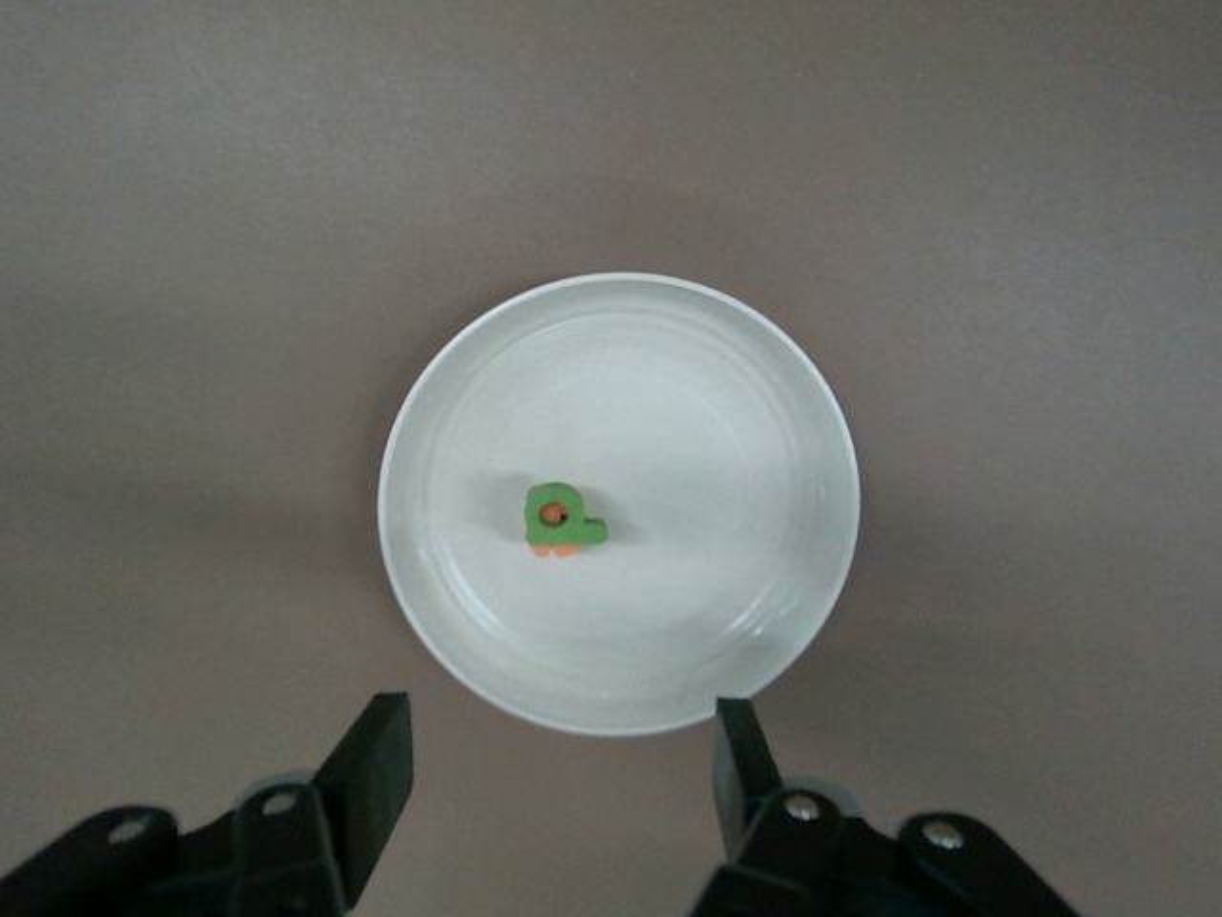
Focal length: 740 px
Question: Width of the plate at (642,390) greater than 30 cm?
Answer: No.

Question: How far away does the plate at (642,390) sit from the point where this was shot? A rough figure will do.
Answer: 0.32 m.

